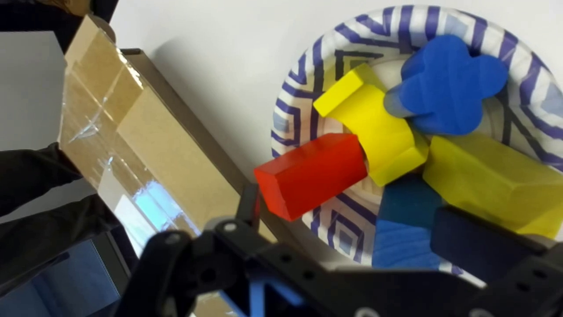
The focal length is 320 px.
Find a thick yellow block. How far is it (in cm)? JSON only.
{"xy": [396, 149], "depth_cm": 16.5}
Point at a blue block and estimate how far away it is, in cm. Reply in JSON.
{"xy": [450, 78], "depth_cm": 13.1}
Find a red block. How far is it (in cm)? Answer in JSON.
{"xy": [304, 177], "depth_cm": 17.1}
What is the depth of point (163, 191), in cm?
22.8
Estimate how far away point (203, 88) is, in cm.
26.1
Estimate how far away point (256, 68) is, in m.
0.232
